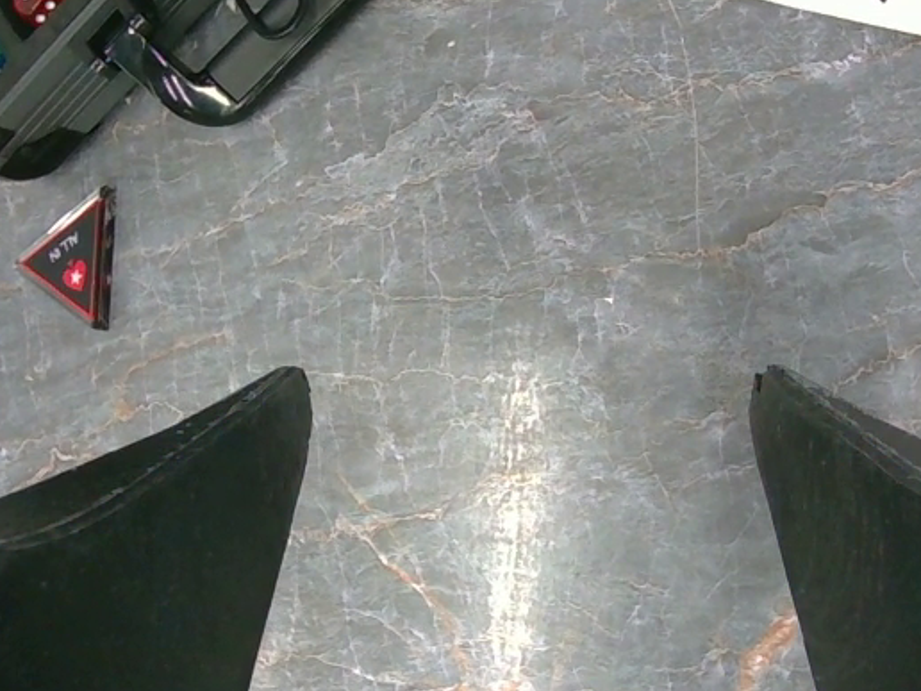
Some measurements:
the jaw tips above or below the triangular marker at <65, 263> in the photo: Below.
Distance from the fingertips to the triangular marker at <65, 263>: 317 millimeters.
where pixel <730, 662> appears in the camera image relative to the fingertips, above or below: Below.
